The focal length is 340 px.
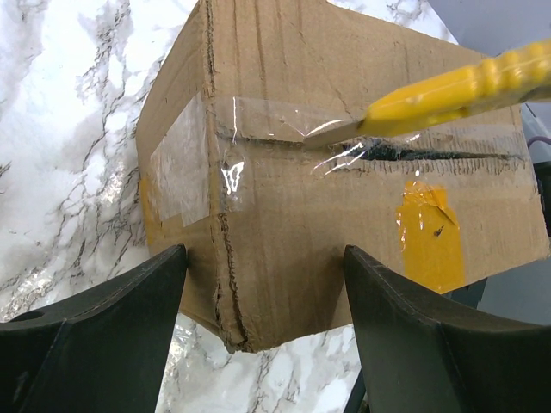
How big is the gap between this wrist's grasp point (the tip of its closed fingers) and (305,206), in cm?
2.8

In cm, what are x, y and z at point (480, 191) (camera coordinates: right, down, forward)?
(12.7, -1.2, 20.9)

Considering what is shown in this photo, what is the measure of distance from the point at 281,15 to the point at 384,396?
0.152 m

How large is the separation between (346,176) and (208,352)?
214 millimetres

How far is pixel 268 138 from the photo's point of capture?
0.140 meters

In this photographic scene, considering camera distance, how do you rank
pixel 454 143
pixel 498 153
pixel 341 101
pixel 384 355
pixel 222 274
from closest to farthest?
pixel 384 355 < pixel 222 274 < pixel 341 101 < pixel 454 143 < pixel 498 153

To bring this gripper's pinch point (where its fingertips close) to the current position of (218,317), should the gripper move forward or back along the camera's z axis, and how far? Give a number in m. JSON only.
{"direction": "back", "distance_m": 0.026}

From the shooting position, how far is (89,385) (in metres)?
0.074

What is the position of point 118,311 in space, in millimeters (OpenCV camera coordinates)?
(-42, 26, 87)

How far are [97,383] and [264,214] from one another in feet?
0.257

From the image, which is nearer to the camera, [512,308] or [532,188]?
[532,188]

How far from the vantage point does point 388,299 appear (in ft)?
0.293

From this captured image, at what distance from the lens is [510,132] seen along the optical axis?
23.5 centimetres

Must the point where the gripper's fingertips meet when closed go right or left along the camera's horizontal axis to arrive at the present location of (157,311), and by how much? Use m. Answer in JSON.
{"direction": "left", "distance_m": 0.035}

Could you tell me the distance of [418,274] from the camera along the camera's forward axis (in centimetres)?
17.6

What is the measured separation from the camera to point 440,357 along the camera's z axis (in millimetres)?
61

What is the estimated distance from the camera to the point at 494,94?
69 millimetres

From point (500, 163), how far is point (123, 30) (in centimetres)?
31.8

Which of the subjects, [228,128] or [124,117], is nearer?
[228,128]

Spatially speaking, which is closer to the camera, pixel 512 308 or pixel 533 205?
pixel 533 205

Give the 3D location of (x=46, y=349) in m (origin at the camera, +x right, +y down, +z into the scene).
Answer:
(-0.042, 0.025, 0.061)

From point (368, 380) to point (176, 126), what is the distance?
13.3 cm

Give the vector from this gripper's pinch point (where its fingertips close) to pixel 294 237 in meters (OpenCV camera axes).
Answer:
(0.013, -0.007, -0.008)

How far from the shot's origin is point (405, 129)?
83mm

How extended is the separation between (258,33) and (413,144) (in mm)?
101

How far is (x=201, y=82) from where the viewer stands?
132 mm

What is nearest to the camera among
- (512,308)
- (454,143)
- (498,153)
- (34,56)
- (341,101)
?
(341,101)
